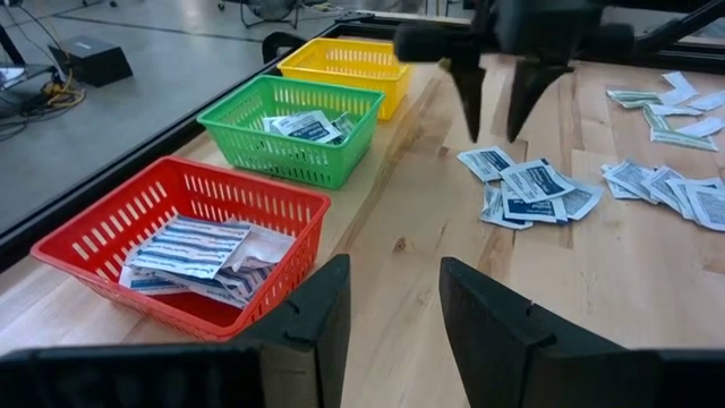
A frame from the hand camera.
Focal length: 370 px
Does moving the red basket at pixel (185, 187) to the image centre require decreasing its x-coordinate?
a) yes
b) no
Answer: b
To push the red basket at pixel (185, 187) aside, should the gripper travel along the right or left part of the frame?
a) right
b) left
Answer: b
